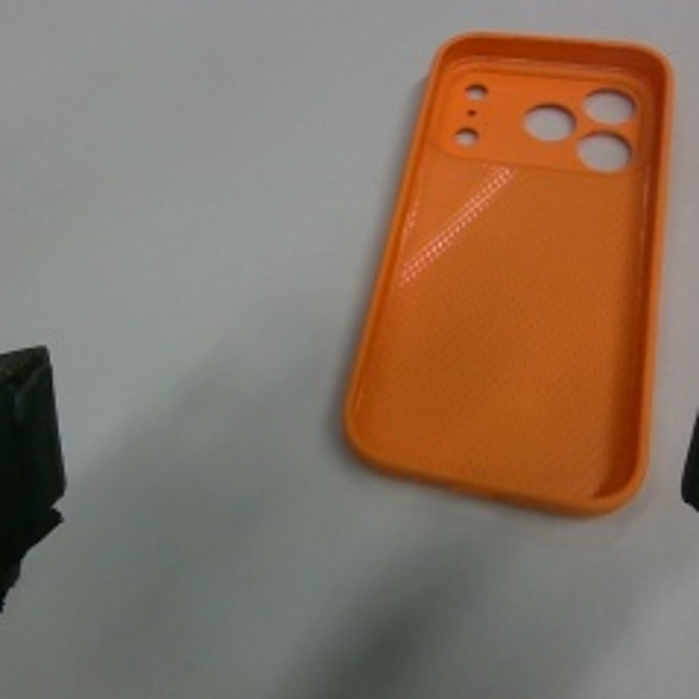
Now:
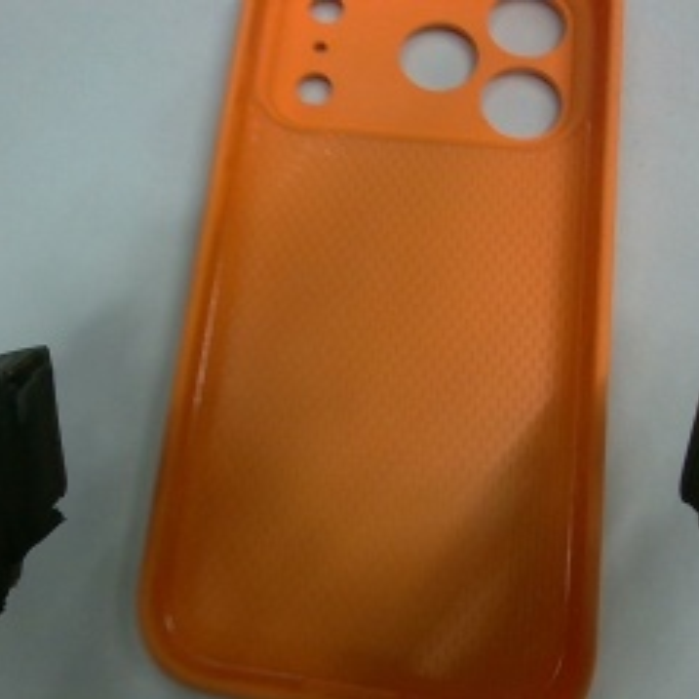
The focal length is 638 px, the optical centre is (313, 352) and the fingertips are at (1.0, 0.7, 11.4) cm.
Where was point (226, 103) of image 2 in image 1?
[411, 142]
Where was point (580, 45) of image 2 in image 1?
[645, 117]
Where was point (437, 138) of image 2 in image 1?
[546, 167]
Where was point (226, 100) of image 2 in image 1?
[411, 141]
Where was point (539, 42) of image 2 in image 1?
[618, 116]
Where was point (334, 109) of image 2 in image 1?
[479, 148]
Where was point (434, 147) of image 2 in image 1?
[544, 174]
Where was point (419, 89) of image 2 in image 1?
[536, 140]
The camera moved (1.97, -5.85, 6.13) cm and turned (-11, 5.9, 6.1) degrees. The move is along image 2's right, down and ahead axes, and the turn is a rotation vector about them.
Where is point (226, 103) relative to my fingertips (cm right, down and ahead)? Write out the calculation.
In image 1: (411, 142)
Lens distortion: small
Without the rotation = (411, 142) rotated by (11, -5.9, -6.1) degrees = (319, -9)
Shift in y = -9 - 103 = -112 px
Pixels from centre = -9 - 352 = -361 px
Depth = (focal length * move down - pixels from centre * move ahead) / shift = (638 * (-5.85) - (-361) * 6.13) / (-112) = (-3732.3 - (-2212.93)) / (-112) = -1519.37 / (-112) = 13.6 cm
Right of the camera = (x - centre x) * depth / focal length = (226 - 313) * 13.6 / 638 = -1.9 cm
Down from the camera = (y - centre y) * depth / focal length = (103 - 352) * 13.6 / 638 = -5.3 cm
From the fingertips = (right, down, depth) - fingertips = (-1.9, -5.3, 13.6) - (1.0, 0.7, 11.4) = (-2.9, -6.0, 2.2) cm
Between the fingers? no
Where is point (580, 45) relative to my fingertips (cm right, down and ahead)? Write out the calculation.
In image 1: (645, 117)
Lens distortion: small
Without the rotation = (645, 117) rotated by (11, -5.9, -6.1) degrees = (559, -53)
Shift in y = -53 - 45 = -98 px
Pixels from centre = -53 - 352 = -405 px
Depth = (focal length * move down - pixels from centre * move ahead) / shift = (638 * (-5.85) - (-405) * 6.13) / (-98) = (-3732.3 - (-2482.65)) / (-98) = -1249.65 / (-98) = 12.8 cm
Right of the camera = (x - centre x) * depth / focal length = (580 - 313) * 12.8 / 638 = 5.4 cm
Down from the camera = (y - centre y) * depth / focal length = (45 - 352) * 12.8 / 638 = -6.2 cm
From the fingertips = (right, down, depth) - fingertips = (5.4, -6.2, 12.8) - (1.0, 0.7, 11.4) = (4.4, -6.9, 1.4) cm
Between the fingers? no
